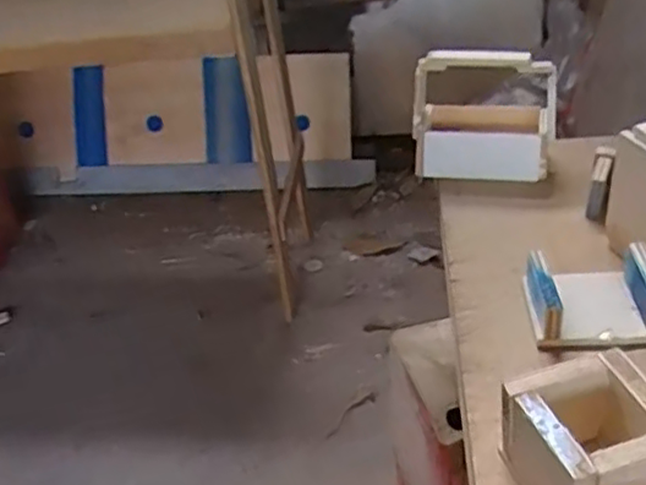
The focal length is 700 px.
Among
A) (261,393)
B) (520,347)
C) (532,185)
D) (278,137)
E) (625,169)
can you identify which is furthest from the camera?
(278,137)

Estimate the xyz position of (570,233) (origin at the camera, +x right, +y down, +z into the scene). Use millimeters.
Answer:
(274, -10, 775)

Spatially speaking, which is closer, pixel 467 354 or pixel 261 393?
pixel 467 354

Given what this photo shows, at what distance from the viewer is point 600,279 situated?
26.83 inches

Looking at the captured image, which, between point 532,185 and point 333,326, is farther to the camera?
point 333,326

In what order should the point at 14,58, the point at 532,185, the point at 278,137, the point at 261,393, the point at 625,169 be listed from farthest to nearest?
the point at 278,137
the point at 261,393
the point at 14,58
the point at 532,185
the point at 625,169

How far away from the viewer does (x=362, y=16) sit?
234.9 cm

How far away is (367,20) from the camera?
2.363m

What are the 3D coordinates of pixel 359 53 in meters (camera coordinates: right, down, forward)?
(0.123, -0.644, 2.410)

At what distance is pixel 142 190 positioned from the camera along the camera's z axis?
7.783ft

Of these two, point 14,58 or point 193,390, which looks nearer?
point 14,58

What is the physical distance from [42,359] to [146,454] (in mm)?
462

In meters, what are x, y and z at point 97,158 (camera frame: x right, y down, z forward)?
(-0.753, -0.279, 2.362)

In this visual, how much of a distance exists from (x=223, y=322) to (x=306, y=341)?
23.1cm

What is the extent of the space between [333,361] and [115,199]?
1.065m

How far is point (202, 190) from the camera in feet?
7.854

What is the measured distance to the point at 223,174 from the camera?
2350 mm

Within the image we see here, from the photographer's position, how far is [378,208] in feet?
7.447

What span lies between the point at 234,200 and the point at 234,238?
0.171 metres

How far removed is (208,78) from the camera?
2.289 meters

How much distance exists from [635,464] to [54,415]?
148.0 cm

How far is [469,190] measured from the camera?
2.858 feet

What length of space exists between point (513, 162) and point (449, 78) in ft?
0.425
